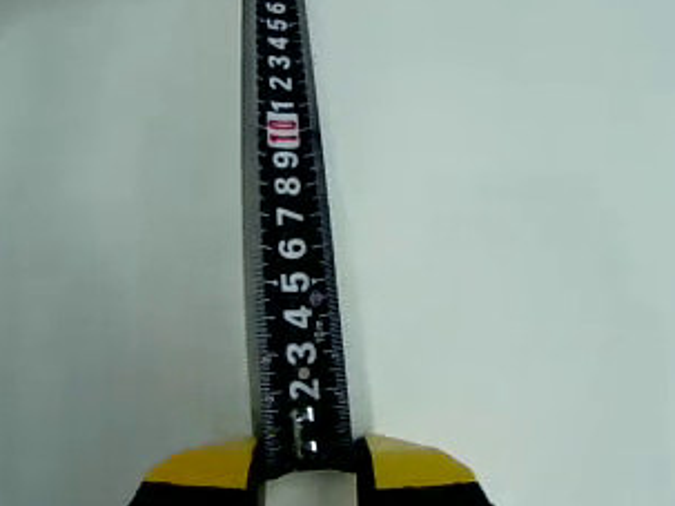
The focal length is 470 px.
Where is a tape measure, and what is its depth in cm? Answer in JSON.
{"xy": [295, 326], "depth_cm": 12.6}
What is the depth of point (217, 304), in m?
0.141
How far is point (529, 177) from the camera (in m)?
0.154
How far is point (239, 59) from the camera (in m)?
0.175
